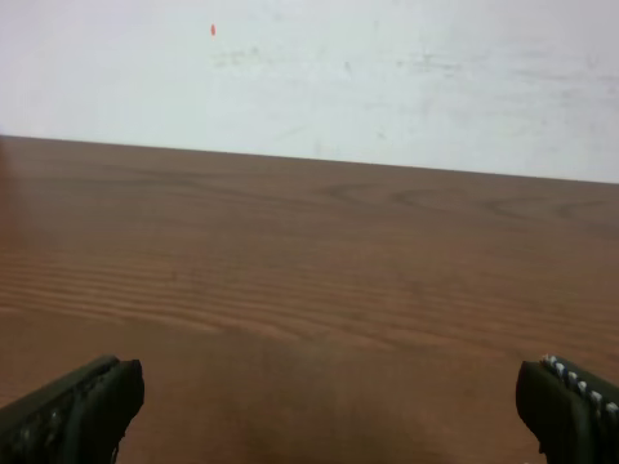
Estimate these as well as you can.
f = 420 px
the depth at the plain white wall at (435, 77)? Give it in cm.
53.9 cm
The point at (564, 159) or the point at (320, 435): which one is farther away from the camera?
The point at (564, 159)
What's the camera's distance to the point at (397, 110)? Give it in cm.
56.5 cm
